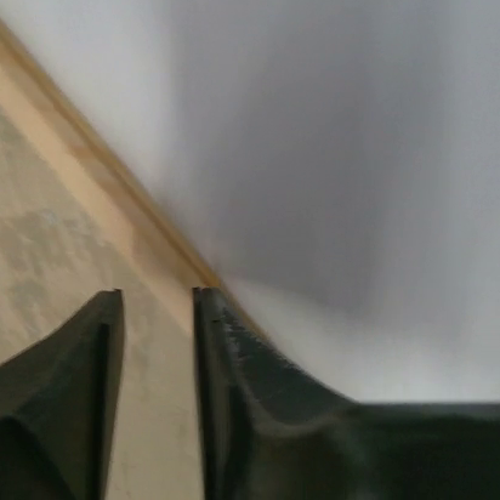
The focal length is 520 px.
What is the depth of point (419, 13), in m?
0.106
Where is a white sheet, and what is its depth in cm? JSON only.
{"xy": [455, 160], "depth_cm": 11.4}
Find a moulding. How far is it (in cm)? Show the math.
Position in the image: (91, 191)
Edges: (21, 132), (64, 96)
Apparent size = √((64 - 21)² + (132 - 96)²) = 56 px
Actual size ≈ 2.0 cm
Depth = focal length × actual size / apparent size = 520 × 2.0 / 56 = 18.6 cm
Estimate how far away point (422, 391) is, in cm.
14.4
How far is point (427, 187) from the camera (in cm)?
12.0
